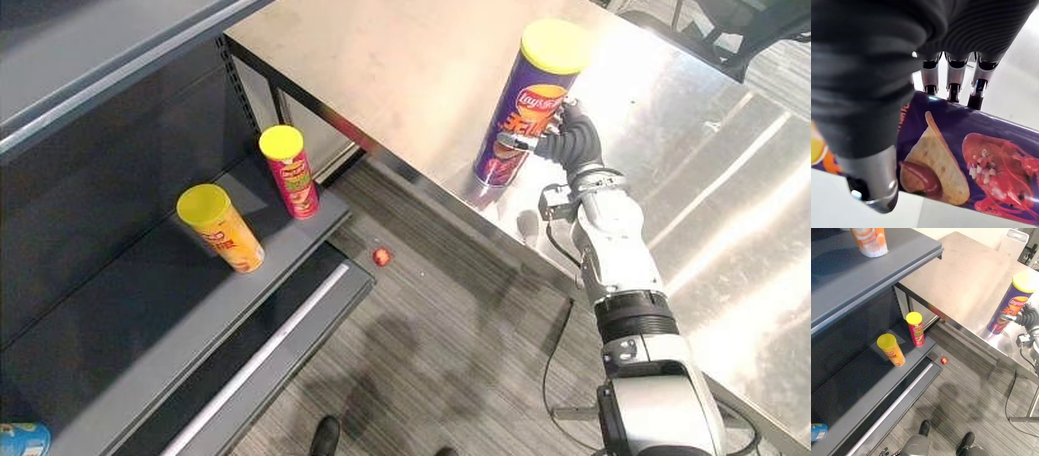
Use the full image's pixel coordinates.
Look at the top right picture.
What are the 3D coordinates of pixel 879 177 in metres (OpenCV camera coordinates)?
(-0.022, 0.030, 0.069)

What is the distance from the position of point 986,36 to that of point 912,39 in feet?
0.138

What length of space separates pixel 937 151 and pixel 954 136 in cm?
1.7

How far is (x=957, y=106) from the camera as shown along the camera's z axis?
0.112m

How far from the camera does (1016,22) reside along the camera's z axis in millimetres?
62

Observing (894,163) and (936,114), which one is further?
(936,114)

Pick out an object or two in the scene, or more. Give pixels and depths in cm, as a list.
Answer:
- tall purple chips can (996, 157): 10.1 cm

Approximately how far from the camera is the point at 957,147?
10.0cm

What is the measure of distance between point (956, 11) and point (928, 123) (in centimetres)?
6.6

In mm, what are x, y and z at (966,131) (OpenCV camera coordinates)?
(30, 13, 103)

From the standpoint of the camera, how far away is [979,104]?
14.5cm

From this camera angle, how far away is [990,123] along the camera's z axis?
109 millimetres

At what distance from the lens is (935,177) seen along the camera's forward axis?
9.7 cm

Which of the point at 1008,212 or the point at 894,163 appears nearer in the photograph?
the point at 894,163

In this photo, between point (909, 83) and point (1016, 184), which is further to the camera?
point (1016, 184)

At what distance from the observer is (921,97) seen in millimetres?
107

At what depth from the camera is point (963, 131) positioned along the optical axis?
0.103 m

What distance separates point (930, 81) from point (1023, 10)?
9.3 centimetres
